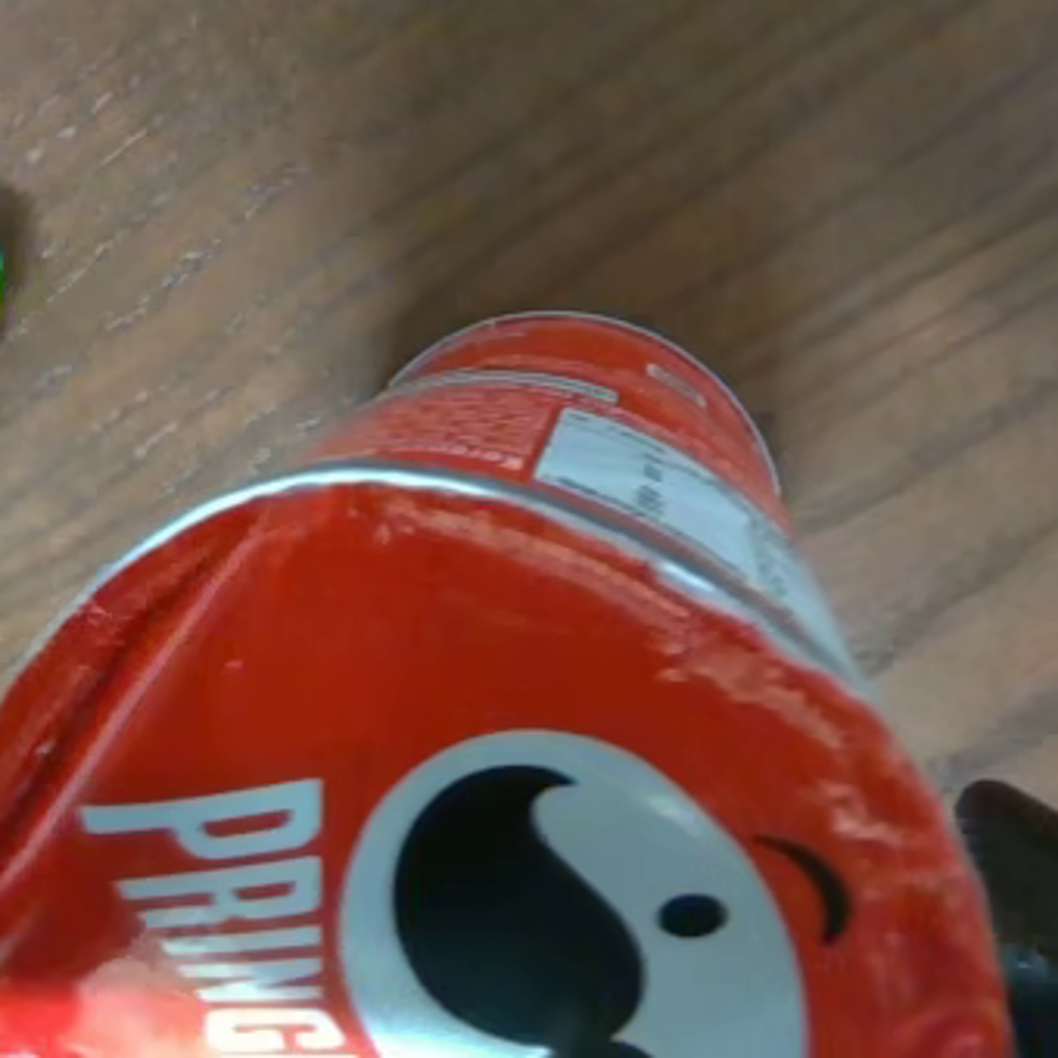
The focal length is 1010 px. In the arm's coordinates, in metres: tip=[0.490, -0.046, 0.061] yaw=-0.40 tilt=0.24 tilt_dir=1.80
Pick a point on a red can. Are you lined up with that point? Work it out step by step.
Red can: at (443, 782)
Spot straight below the gripper: (550, 612)
Gap right in the picture ~ 0.002 m
Gap up in the picture ~ 0.024 m (measured parallel to the ground, though from here the point appears below the landing spot)
Picture right, in the arm's axes = (cos(yaw), sin(yaw)) = (cos(-0.40), sin(-0.40)) = (0.921, -0.389)
Picture up, in the arm's axes = (-sin(yaw), cos(yaw)) = (0.389, 0.921)
Move = gap right * picture right + gap up * picture up = 0.002 * (0.921, -0.389) + 0.024 * (0.389, 0.921) = (0.011, 0.021) m
New position = tip + move = (0.490, -0.046) + (0.011, 0.021) = (0.501, -0.025) m
Length of the move = sqrt(0.011**2 + 0.021**2) = 0.024 m
Lined up (within 0.02 m)? 0.024 >= 0.02, so no
